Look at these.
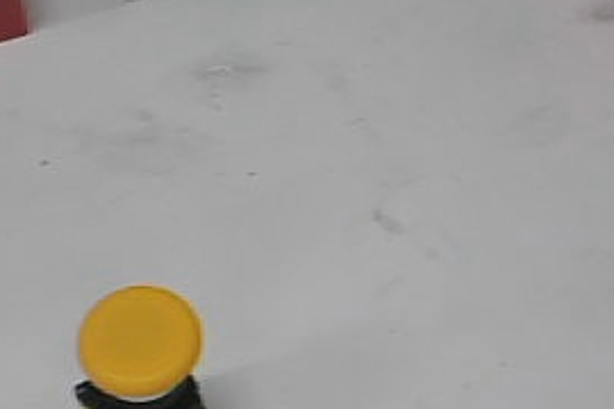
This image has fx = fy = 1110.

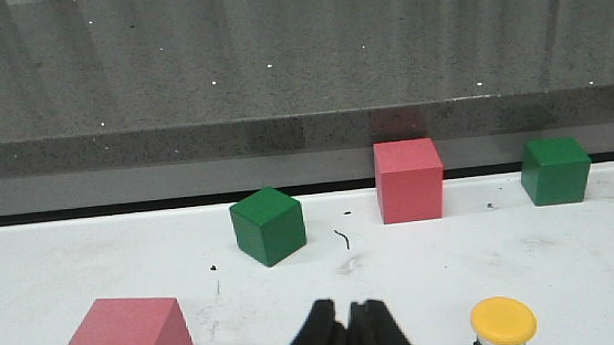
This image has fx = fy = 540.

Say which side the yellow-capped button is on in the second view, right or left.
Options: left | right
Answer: right
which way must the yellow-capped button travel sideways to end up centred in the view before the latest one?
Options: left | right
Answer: right
